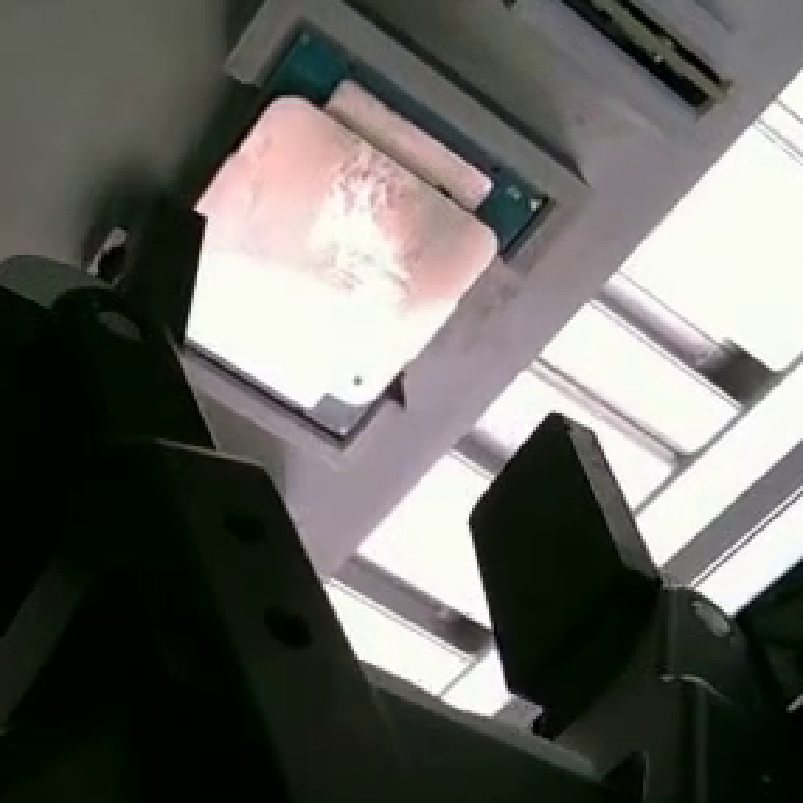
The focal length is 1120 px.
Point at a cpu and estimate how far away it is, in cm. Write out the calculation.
Location: (343, 240)
Edge pixels: (206, 191), (424, 344)
Size in pixels = sqrt((424 - 206)**2 + (344 - 191)**2) = 266 px
True size ~ 4.3 cm
Distance = focal length * true size / size in pixels = 1120 * 4.3 / 266 = 18.1 cm
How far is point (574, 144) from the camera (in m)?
0.178
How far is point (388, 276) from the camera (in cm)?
17.4
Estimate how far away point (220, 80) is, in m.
0.174
